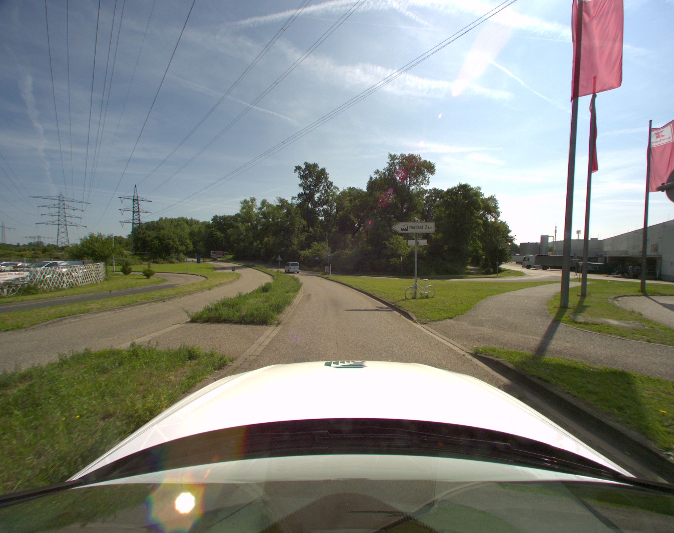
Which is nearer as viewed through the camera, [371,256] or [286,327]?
[286,327]

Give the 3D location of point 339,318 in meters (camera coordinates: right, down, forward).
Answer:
(-0.08, 1.73, 8.35)

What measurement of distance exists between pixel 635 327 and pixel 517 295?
28.0 ft

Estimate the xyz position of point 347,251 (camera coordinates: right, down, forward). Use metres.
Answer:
(1.43, -3.20, 61.75)

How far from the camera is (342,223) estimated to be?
213 ft

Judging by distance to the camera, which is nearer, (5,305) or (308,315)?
(308,315)

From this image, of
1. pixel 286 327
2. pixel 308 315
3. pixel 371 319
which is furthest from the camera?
pixel 308 315

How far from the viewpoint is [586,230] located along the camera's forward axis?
1374 cm

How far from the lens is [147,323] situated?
719cm

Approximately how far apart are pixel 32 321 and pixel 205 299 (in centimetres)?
633

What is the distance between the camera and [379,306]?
1114 centimetres

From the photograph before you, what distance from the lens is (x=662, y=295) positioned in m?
16.7

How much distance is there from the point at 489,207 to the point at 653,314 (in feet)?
146

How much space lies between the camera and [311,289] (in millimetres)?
19877

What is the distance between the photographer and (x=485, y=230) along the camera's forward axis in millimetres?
48880

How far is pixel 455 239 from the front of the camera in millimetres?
43256

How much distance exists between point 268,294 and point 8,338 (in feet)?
25.3

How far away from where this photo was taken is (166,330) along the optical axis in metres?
6.27

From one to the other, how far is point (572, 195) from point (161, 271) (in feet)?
209

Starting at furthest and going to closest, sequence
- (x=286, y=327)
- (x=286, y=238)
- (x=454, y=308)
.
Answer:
(x=286, y=238), (x=454, y=308), (x=286, y=327)

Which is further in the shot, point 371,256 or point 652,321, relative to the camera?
point 371,256

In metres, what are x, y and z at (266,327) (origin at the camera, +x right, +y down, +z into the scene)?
(-2.08, 1.69, 6.96)

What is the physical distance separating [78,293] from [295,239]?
5137cm
